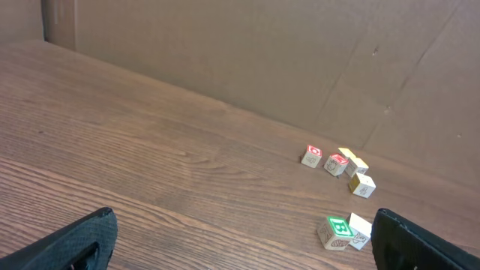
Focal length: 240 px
If two balls were rolled at equal speed straight from the camera, one to the whitish block at [335, 233] and one to the white block at [312, 156], which object would be hit first, the whitish block at [335, 233] or the white block at [312, 156]?
(A) the white block
(B) the whitish block
(B) the whitish block
Moving at the same steady speed straight from the camera, which could the gripper reach last, the pale block at [335, 164] or the whitish block at [335, 233]?
(A) the whitish block
(B) the pale block
(B) the pale block
A graduated filter darkens the photo progressively toward its top edge. Which of the white block at [312, 156] or the whitish block at [335, 233] gets darkened more?
(A) the whitish block
(B) the white block
(B) the white block
To drag a selection box from the center of the whitish block at [335, 233] to the center of the pale block at [335, 164] in top-origin pixel coordinates, would the y displacement be negative or positive?
(A) positive
(B) negative
(B) negative
